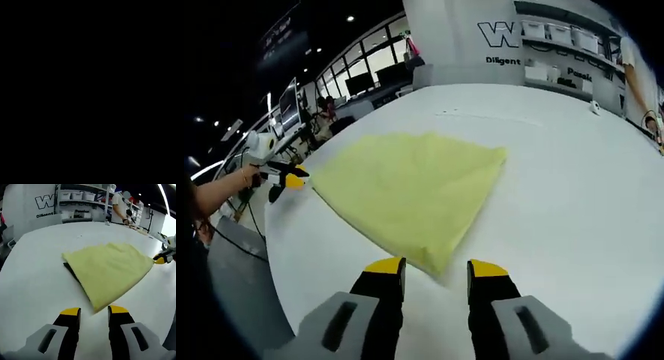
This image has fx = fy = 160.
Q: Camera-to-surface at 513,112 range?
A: Looks like 36cm.
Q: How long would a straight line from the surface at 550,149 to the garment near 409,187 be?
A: My estimate is 25cm.
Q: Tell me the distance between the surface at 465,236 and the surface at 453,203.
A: 4cm or so.
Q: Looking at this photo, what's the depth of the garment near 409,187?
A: The camera is 21cm from the garment near 409,187.
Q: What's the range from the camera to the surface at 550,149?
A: I'd estimate 22cm.
